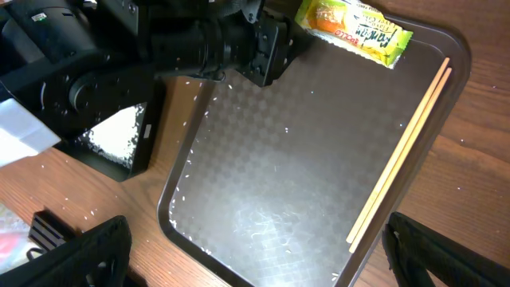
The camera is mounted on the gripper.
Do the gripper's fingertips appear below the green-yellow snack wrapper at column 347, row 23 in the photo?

Yes.

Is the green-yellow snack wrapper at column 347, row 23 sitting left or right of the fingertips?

It's right for the green-yellow snack wrapper at column 347, row 23.

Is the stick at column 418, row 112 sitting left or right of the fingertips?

It's right for the stick at column 418, row 112.

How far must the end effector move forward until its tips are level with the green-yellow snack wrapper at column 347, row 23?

0.27 metres forward.

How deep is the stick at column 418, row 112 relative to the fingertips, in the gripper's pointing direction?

0.21 metres more.

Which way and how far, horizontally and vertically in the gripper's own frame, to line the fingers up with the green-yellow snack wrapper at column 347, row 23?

Move the gripper 0.11 metres right and 0.07 metres up.

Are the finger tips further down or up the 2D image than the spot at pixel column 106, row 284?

The finger tips are further up in the 2D image.

